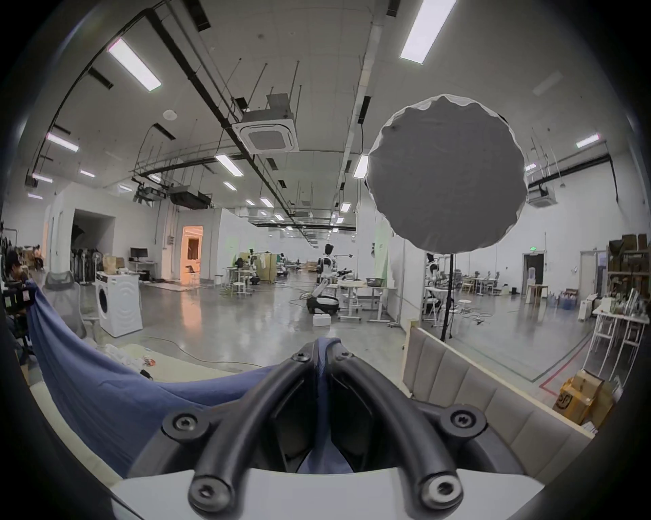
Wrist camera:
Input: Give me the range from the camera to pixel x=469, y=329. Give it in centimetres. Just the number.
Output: 309
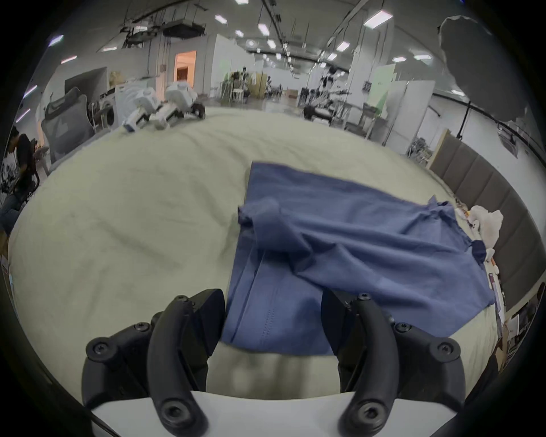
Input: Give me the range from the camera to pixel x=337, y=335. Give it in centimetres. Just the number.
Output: 8
